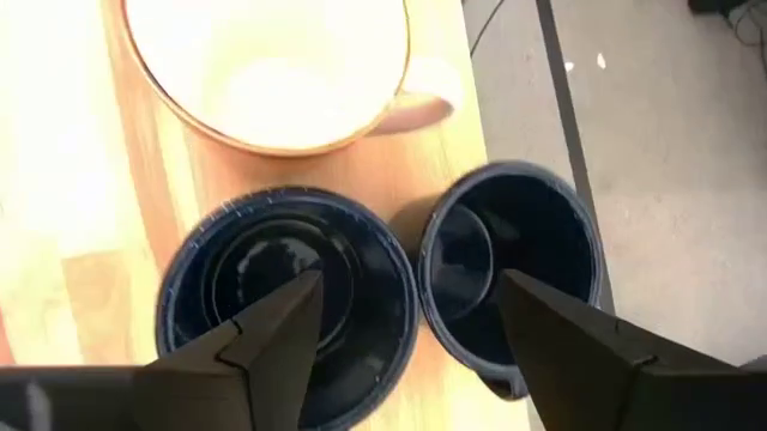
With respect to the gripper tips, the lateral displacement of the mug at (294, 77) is four centimetres left.
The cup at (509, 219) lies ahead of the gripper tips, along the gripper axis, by fourteen centimetres.
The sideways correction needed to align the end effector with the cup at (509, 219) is seven centimetres right.
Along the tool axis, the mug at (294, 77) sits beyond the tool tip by four centimetres.
